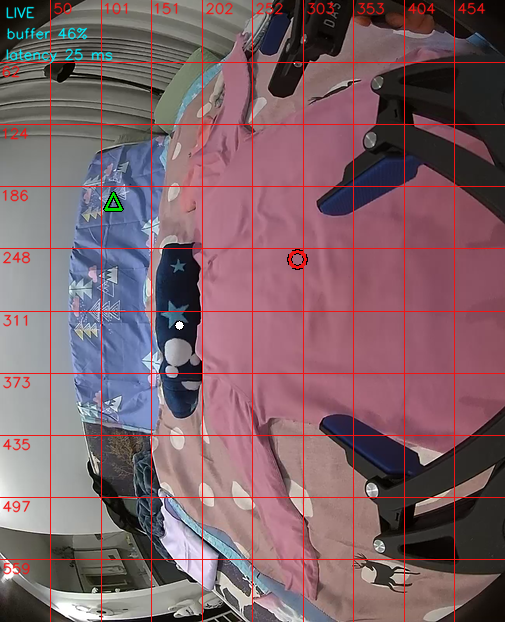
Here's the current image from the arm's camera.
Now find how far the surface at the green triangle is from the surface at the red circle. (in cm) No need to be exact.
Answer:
115
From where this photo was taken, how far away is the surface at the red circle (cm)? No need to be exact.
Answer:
26
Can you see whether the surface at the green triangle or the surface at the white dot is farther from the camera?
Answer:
surface at the green triangle
